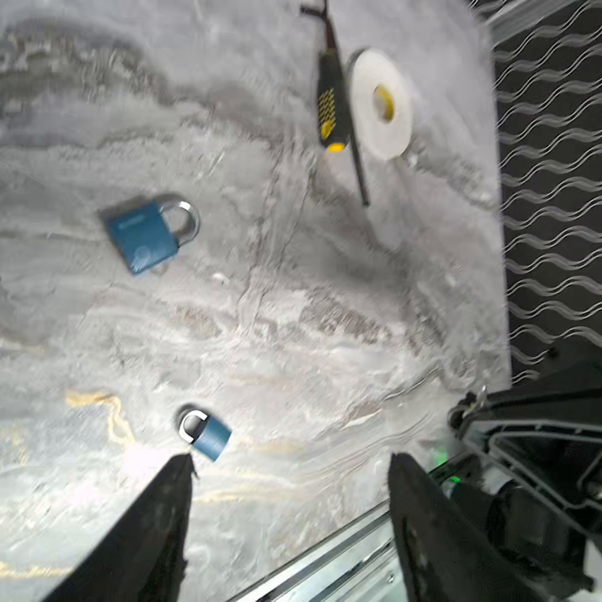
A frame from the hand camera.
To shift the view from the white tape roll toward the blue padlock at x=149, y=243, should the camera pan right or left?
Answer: left
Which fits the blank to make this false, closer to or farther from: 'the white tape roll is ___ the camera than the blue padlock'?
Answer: closer to
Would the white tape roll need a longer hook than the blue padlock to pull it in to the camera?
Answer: yes
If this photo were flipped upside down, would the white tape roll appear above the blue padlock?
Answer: no
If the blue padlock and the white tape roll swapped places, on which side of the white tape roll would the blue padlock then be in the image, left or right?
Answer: right
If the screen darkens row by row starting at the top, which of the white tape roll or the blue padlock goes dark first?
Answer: the white tape roll
